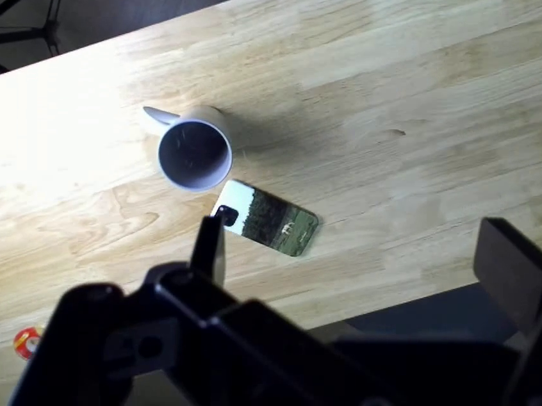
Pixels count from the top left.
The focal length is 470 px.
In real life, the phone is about 15.0 cm long.
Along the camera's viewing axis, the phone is 68.6 cm out.
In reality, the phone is 7.6 cm wide.
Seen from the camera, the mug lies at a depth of 64.0 cm.
